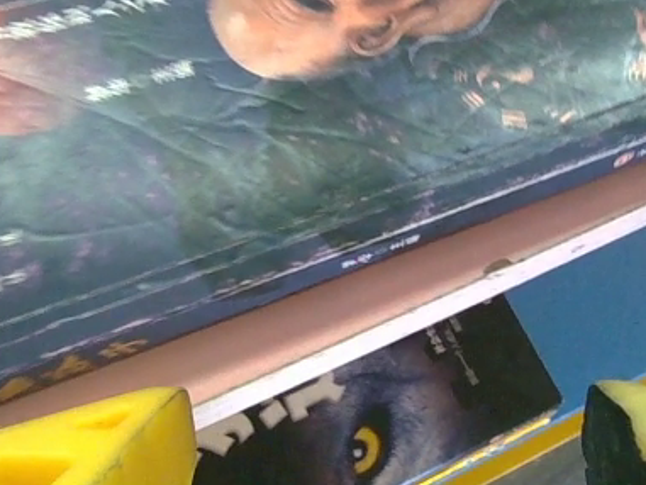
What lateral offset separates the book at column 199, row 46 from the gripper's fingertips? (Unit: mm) 38 mm left
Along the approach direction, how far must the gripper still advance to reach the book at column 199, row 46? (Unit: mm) 66 mm
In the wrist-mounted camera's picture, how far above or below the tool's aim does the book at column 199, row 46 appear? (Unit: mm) 35 mm up
